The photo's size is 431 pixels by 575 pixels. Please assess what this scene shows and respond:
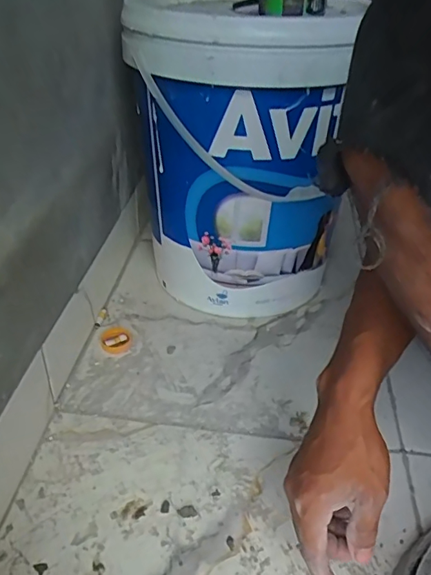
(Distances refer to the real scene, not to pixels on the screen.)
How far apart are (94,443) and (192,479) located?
0.380 feet

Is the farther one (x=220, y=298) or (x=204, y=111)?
(x=220, y=298)

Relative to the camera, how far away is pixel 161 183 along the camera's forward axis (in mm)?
639

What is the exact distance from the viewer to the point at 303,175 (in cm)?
57.4

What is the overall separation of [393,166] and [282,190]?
1.244 ft

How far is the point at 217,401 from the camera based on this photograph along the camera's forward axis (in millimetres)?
571

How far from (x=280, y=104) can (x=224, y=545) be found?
433 mm

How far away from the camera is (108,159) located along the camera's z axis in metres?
0.671

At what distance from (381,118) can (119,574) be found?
1.309ft

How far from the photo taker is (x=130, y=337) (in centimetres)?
65.2

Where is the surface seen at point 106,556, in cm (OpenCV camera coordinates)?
(-9.5, 23.5, 41.5)

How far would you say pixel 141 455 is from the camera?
0.504 metres

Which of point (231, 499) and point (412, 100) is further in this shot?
point (231, 499)

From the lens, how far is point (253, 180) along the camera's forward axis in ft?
1.881

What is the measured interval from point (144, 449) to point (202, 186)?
1.012 ft

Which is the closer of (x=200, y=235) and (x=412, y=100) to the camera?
(x=412, y=100)

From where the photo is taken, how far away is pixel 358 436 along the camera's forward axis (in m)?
0.362

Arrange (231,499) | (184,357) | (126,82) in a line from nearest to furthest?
1. (231,499)
2. (184,357)
3. (126,82)

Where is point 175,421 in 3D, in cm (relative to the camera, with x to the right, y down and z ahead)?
(-4.5, 15.2, 54.5)

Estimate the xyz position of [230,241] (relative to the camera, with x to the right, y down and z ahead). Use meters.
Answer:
(0.019, -0.058, 0.622)

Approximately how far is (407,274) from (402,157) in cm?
8.0

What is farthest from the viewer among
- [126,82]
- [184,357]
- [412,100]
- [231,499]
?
[126,82]

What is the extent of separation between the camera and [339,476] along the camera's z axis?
0.353 m
